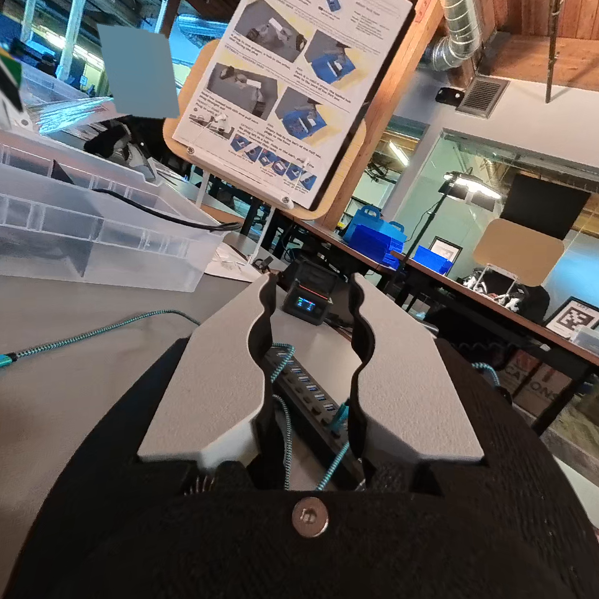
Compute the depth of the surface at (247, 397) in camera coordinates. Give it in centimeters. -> 7.6 cm
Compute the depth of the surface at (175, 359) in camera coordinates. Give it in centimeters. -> 8.8 cm
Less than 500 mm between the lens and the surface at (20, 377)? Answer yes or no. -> yes
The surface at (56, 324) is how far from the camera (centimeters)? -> 26.7 cm
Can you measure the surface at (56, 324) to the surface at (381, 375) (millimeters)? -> 292 mm
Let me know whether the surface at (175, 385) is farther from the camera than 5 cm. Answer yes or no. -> yes
